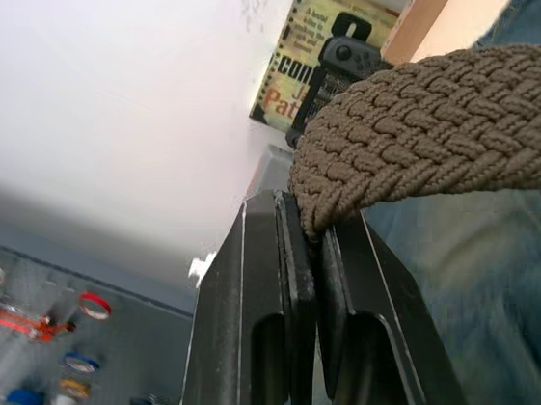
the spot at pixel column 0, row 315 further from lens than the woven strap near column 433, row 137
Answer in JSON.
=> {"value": true}
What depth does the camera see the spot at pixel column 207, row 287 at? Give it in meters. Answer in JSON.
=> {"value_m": 0.066}
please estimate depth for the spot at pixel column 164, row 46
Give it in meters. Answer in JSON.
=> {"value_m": 0.653}
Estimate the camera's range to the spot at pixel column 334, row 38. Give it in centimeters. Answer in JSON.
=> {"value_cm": 55.0}
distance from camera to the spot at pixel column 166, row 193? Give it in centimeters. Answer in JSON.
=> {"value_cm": 84.7}
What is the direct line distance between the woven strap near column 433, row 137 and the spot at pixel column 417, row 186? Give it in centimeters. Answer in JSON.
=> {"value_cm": 1.0}
